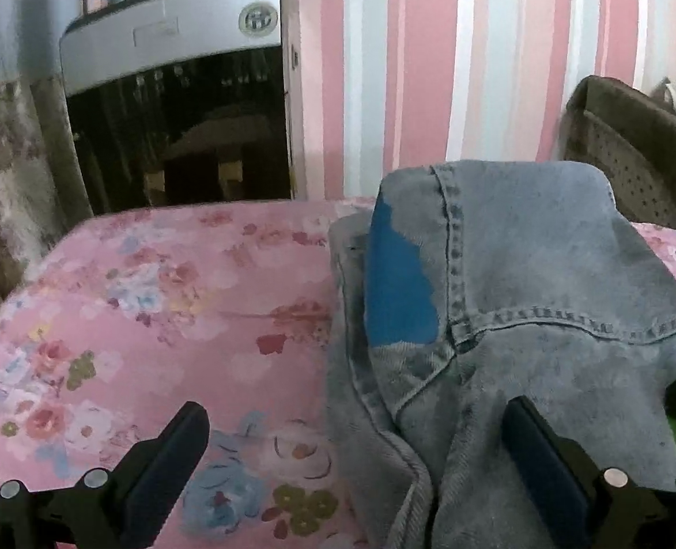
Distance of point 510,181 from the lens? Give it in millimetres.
170
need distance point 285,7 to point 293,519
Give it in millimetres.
518
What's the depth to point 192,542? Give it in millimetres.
105
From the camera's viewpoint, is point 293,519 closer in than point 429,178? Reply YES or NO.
YES
